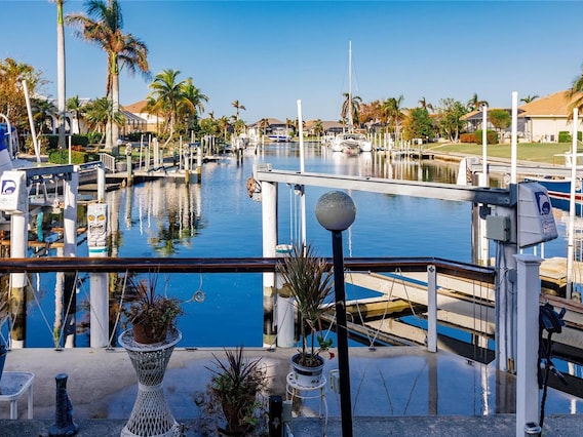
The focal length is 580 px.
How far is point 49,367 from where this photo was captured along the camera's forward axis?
4899 mm

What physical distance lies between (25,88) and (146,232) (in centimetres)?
1159

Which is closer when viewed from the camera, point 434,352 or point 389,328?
point 434,352

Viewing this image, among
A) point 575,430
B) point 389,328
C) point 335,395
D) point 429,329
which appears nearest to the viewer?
point 575,430

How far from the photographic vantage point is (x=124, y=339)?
3.57 m

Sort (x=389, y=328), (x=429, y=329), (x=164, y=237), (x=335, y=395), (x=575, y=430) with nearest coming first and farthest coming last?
(x=575, y=430), (x=335, y=395), (x=429, y=329), (x=389, y=328), (x=164, y=237)

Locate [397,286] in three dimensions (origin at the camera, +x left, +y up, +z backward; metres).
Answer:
(-2.12, -1.36, -11.68)

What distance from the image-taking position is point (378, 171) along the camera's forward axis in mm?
53133

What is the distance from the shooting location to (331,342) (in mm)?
3990

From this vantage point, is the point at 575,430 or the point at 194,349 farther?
the point at 194,349

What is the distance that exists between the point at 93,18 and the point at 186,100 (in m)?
17.8

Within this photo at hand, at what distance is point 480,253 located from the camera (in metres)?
13.8

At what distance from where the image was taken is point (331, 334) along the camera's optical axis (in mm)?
10206

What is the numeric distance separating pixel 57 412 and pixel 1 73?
123 feet

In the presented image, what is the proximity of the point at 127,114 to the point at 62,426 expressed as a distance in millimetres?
70621

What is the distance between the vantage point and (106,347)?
5.30m

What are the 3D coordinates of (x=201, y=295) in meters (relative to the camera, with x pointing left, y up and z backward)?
(0.80, -0.69, -5.16)

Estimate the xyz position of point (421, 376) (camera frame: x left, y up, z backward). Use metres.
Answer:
(-1.08, -1.32, -4.87)

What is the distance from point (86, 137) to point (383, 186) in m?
47.7

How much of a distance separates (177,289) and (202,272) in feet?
33.8

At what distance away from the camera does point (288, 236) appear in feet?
77.5

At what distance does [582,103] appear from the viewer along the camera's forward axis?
185 ft

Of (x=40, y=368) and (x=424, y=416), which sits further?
(x=40, y=368)
